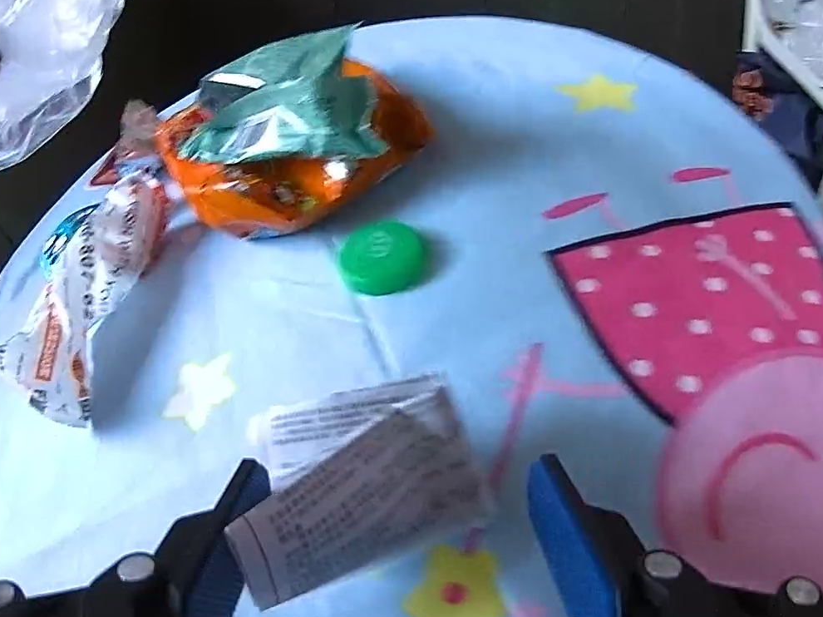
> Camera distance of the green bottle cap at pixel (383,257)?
roughly 21.3 centimeters
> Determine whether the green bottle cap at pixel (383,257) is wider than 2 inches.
nope
